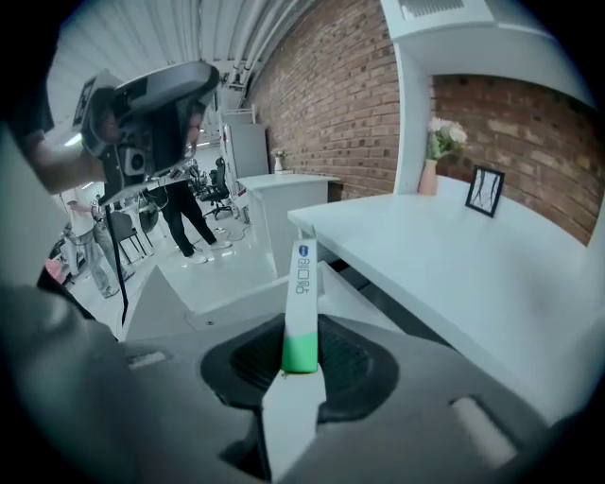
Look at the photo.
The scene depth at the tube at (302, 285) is 0.4 feet.
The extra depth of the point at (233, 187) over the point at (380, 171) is 4.0 feet.
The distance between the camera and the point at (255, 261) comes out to 4.5 feet.
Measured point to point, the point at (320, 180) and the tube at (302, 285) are 3.1 feet apart.
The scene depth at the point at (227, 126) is 5.1 feet.
